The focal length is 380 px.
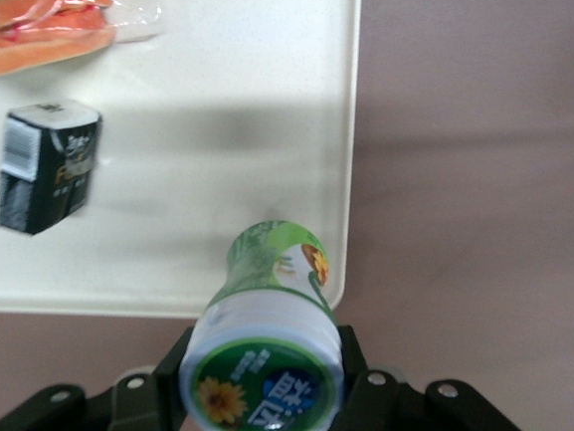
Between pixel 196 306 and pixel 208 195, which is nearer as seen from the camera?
pixel 208 195

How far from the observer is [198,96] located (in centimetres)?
24.9

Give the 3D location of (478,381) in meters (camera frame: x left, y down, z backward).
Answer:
(-0.168, 0.147, -0.334)

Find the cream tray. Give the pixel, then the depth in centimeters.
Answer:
(223,89), 24.6 centimeters

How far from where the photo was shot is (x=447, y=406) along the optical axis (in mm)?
93

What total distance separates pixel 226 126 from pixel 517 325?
27.8 cm

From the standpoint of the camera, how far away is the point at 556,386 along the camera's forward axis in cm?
33.1

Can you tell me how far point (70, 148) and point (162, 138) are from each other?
56 mm

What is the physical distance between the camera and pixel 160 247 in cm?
29.5

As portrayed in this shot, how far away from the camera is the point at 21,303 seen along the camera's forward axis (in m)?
0.324

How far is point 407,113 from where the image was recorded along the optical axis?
247 millimetres

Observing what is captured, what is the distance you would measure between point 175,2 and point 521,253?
29.4 cm

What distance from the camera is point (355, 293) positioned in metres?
0.304

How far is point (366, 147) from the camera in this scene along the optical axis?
25.7 cm

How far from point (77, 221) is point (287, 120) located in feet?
0.580

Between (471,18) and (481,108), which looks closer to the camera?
(471,18)

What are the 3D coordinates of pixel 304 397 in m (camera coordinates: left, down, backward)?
(-0.006, 0.059, -0.125)

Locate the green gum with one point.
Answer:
(270, 328)

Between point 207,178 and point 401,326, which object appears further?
point 401,326
